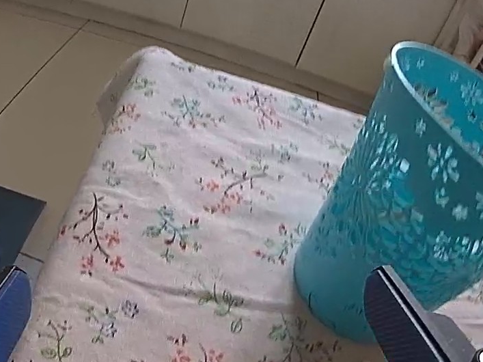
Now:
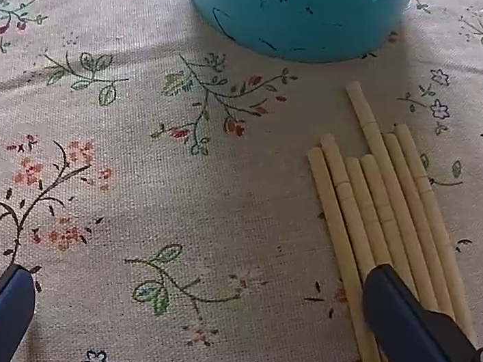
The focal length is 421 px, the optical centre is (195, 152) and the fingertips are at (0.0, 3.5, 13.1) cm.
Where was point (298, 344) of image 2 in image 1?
out of view
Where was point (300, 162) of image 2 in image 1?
out of view
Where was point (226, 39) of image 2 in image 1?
[309, 310]
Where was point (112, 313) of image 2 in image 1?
out of view
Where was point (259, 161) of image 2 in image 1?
out of view
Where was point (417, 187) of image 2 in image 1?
out of view
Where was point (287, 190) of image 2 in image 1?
out of view
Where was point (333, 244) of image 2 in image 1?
out of view
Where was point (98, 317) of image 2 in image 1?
out of view
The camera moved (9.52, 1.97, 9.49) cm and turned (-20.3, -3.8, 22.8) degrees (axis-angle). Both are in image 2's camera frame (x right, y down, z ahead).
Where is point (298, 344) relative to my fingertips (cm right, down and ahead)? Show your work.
Match in image 1: out of view, so can't triangulate
Depth by eye ≈ 11.1 cm
Right of the camera ≈ 3.0 cm
Down from the camera ≈ 5.6 cm
Offset = (right, down, depth) − fingertips = (3.0, 5.6, 11.1) − (0.0, 3.5, 13.1) = (3.0, 2.1, -2.0) cm
Would closing now pinch that exact spot? maybe
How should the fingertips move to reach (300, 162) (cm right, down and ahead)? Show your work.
Match in image 1: out of view, so can't triangulate
Depth by eye ≈ 14.1 cm
Right of the camera = (x − centre x) × depth / focal length = (300 − 195) × 14.1 / 421 = 3.5 cm
Down from the camera = (y − centre y) × depth / focal length = (162 − 152) × 14.1 / 421 = 0.3 cm
Offset = (right, down, depth) − fingertips = (3.5, 0.3, 14.1) − (0.0, 3.5, 13.1) = (3.5, -3.2, 1.0) cm
Would closing now pinch that exact spot? no
